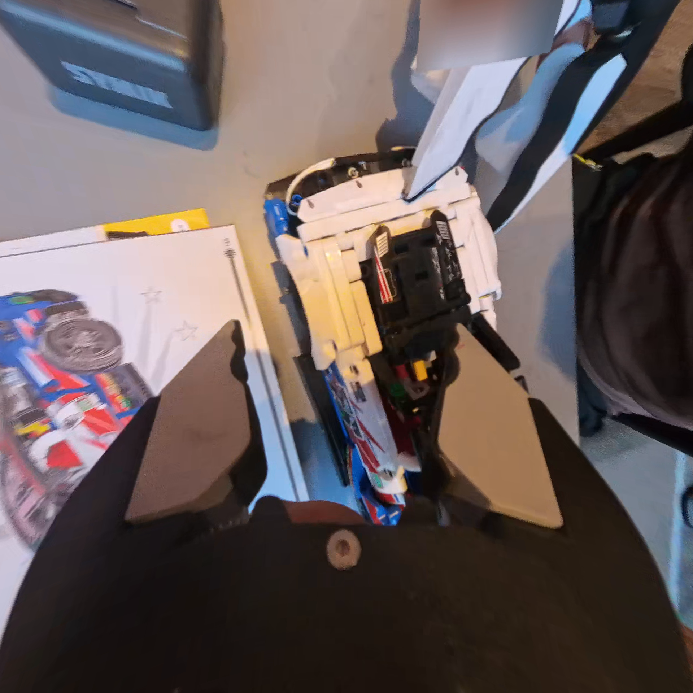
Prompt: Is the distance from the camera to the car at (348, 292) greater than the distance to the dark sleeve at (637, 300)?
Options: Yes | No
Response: No

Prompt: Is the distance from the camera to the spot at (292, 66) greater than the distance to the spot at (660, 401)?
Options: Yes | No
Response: No

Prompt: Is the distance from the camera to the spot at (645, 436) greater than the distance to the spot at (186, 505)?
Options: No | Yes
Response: Yes

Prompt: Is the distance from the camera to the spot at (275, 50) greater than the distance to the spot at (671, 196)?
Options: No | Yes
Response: No

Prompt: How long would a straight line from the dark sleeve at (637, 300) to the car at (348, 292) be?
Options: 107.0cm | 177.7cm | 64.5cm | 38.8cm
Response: 38.8cm

